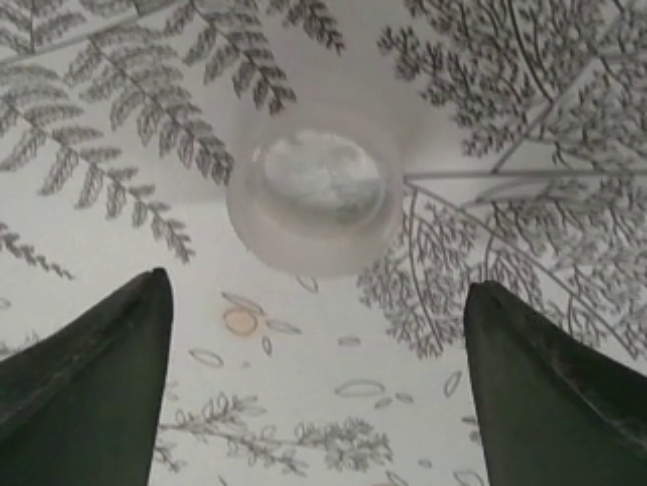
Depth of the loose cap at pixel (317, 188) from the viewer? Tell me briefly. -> The camera is 157 mm from the loose cap at pixel (317, 188).
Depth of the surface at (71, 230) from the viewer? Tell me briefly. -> The camera is 171 mm from the surface at (71, 230).
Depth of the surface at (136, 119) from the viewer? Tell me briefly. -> The camera is 154 mm from the surface at (136, 119).
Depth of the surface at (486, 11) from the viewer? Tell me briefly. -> The camera is 134 mm from the surface at (486, 11).
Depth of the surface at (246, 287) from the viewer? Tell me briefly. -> The camera is 173 mm from the surface at (246, 287).
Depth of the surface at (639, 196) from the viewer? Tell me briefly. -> The camera is 150 mm from the surface at (639, 196).
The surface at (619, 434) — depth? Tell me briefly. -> Somewhere near 77 mm.
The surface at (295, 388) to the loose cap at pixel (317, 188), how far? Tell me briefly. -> Somewhere around 54 mm.
